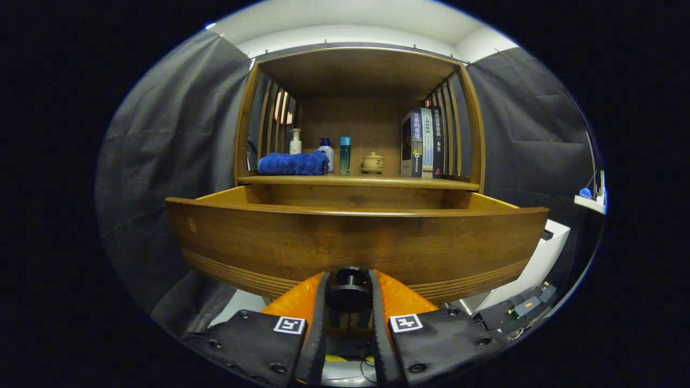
**Question:** Where along the depth axis is the drawer at x=356, y=242, counting from the camera? Use millimeters.
**Answer:** 153

**Question:** The small lidded pot at x=372, y=161: how much farther than the blue towel at x=292, y=164? Use millimeters.
**Answer:** 193

**Question:** distance from camera to the countertop at x=358, y=182? Use millimeters.
**Answer:** 338

**Question:** Range to the point at x=256, y=147? Use millimeters.
**Answer:** 1083

**Question:** Compute the depth of the point at x=320, y=145 in camera coordinates. Use millimeters.
**Answer:** 622

